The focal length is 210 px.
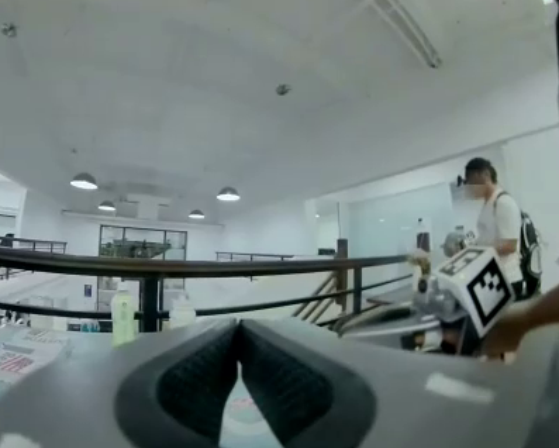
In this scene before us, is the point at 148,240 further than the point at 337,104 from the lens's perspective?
Yes

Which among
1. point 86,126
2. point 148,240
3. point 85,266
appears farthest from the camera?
point 148,240

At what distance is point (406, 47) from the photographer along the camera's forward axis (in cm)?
242.1

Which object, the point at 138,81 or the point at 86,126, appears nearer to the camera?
the point at 138,81

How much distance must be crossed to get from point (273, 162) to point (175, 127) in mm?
2709

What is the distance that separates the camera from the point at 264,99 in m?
3.555

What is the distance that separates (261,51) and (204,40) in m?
0.806

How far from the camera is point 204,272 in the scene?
0.874 m

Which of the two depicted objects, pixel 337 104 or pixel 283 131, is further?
pixel 283 131

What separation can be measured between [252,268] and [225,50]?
3.039m

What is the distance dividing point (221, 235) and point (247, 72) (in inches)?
222.23

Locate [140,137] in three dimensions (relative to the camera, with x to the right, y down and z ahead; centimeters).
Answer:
(-317.7, -204.4, 403.3)

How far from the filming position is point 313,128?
14.736 feet

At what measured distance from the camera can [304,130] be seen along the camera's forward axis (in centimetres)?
462.9

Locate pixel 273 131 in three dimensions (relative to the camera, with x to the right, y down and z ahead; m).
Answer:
(-0.081, -2.116, 4.668)

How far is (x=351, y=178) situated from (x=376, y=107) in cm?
131.7

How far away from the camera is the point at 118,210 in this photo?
6037 millimetres

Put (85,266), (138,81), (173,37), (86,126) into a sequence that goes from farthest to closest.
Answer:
(86,126)
(138,81)
(173,37)
(85,266)

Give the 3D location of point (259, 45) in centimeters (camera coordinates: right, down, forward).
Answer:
(-16.9, -246.0, 241.0)

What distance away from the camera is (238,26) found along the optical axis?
2049mm

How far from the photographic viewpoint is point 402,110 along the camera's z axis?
3.040 meters

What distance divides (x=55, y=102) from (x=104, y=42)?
1.859 metres

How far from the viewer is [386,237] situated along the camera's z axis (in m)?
4.957
